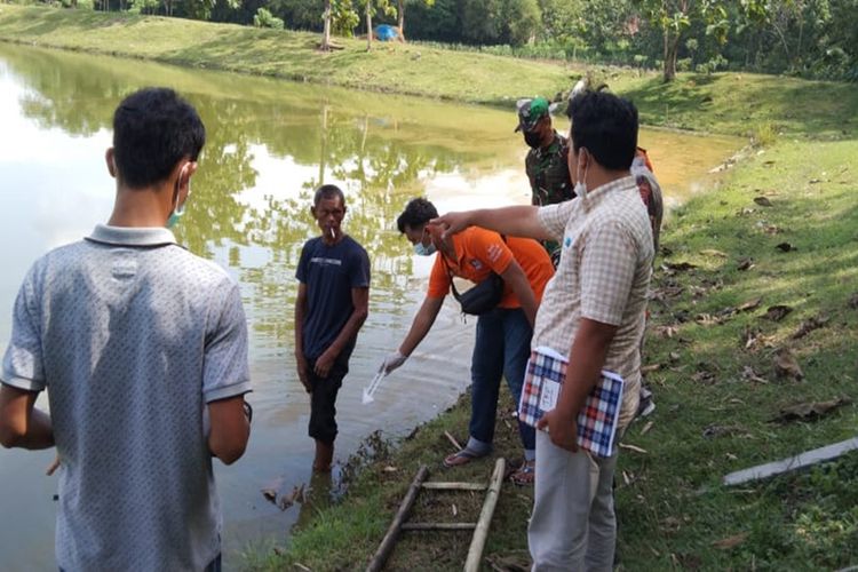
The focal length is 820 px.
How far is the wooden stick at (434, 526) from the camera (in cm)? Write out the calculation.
Edges: (402, 526), (475, 526)
Physical size ~ 36.6 cm
Size in the image = 475 - 402 = 73 px
Distance = focal length * physical size / size in the image = 820 * 36.6 / 73 = 411.1 cm
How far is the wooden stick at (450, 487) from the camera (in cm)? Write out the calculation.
Edges: (421, 485), (487, 487)
Physical size ~ 36.2 cm
Size in the image = sqrt((487 - 421)**2 + (487 - 485)**2) = 66 px
Distance = focal length * physical size / size in the image = 820 * 36.2 / 66 = 449.8 cm
